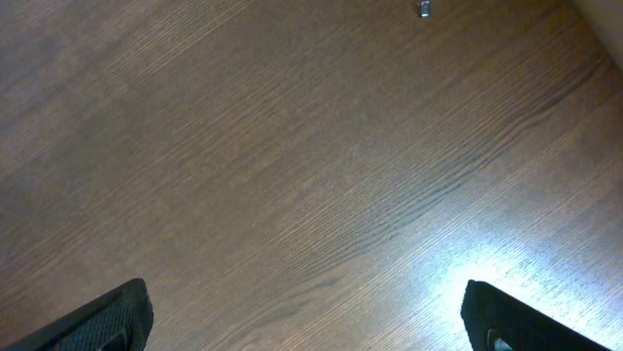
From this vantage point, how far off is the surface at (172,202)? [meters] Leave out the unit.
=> 0.318
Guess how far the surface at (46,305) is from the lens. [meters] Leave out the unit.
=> 0.311
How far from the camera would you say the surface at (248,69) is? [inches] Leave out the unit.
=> 12.8
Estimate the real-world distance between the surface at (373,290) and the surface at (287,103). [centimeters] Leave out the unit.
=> 20.5
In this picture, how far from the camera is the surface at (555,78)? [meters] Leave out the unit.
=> 0.338
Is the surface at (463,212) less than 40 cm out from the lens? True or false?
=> True.
